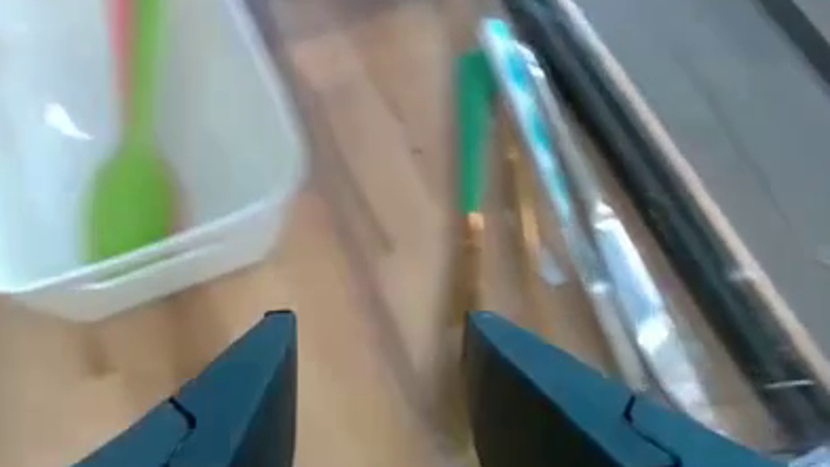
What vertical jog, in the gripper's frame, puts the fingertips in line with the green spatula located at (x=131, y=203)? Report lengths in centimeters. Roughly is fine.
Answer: Down 5 cm
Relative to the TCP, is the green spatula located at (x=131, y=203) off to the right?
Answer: No
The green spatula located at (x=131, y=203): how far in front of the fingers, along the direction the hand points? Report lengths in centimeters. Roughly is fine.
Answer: About 21 cm
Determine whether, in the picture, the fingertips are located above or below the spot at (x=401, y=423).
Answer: Above
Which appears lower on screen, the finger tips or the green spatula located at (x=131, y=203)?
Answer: The finger tips
